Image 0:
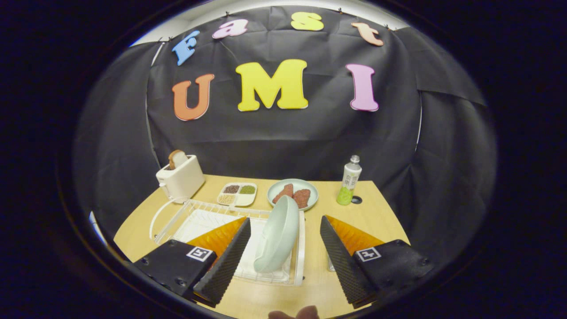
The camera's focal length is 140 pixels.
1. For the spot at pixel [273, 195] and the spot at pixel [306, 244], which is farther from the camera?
The spot at pixel [273, 195]
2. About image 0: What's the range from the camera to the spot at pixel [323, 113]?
61.5 centimetres
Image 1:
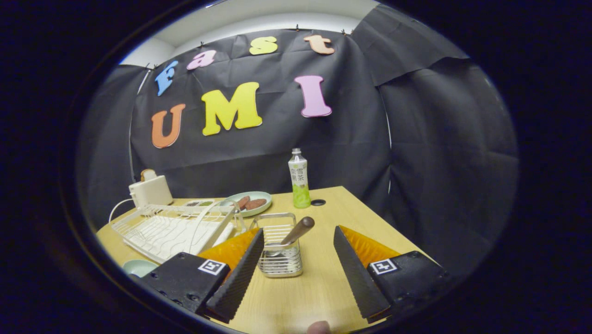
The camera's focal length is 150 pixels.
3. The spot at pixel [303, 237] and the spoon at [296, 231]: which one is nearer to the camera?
The spoon at [296, 231]
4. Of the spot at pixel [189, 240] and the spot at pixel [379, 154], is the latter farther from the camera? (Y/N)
Y
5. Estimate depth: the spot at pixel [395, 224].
71.4 centimetres
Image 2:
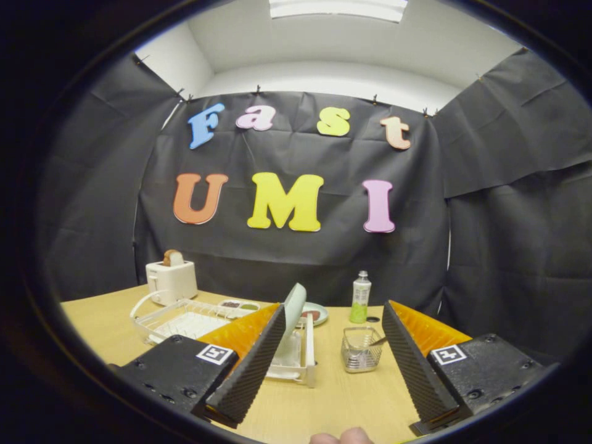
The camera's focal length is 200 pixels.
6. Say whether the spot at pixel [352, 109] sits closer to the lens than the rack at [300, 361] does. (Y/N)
N
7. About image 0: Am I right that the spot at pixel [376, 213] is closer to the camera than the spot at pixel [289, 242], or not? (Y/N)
N
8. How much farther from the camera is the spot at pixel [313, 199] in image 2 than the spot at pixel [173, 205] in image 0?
48.0 centimetres
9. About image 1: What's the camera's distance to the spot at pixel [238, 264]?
7.3 centimetres
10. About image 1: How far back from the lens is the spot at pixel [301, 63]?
64.4 centimetres
